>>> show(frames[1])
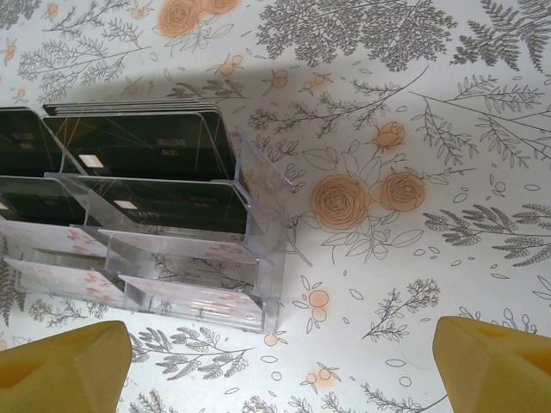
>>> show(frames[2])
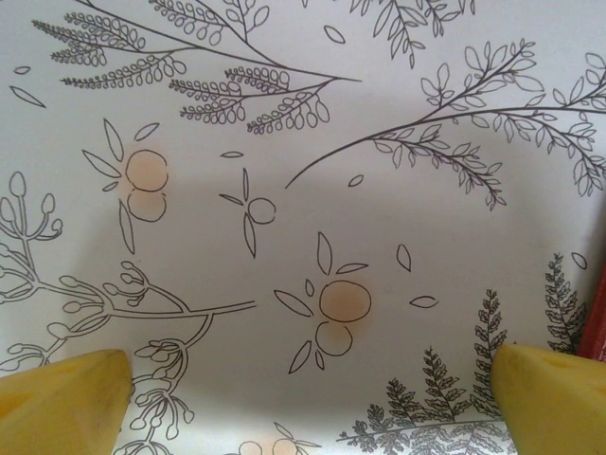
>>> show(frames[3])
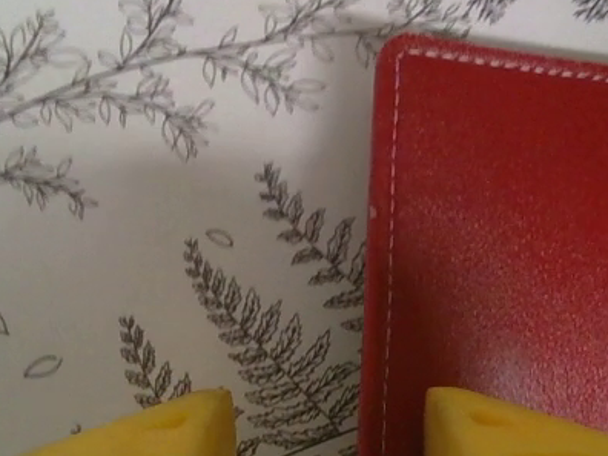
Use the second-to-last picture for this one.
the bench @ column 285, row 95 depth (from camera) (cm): 8.7
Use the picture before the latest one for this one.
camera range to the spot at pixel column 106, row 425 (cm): 8.4
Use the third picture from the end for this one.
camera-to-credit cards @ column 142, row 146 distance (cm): 15.7
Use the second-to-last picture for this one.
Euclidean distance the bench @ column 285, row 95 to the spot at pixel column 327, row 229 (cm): 3.3
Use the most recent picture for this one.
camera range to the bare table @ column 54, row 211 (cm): 11.0
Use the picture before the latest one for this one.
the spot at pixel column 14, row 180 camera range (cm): 9.0
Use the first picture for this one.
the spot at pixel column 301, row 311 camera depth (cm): 22.0
